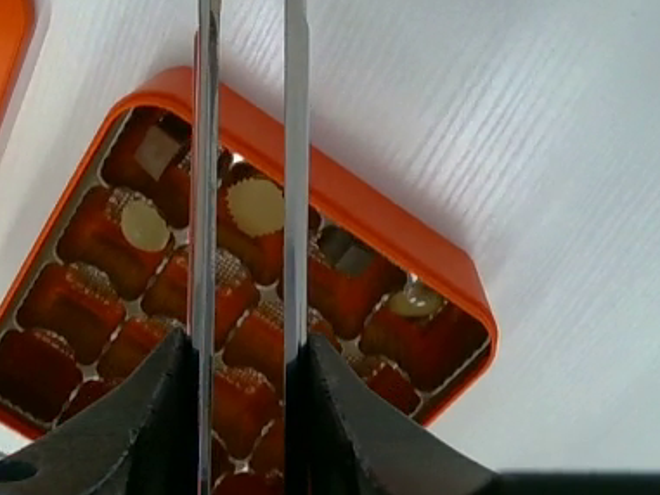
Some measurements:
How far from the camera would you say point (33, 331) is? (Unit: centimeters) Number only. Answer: 30.3
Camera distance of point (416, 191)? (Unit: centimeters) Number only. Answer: 31.4
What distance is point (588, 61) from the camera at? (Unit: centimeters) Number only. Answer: 28.8
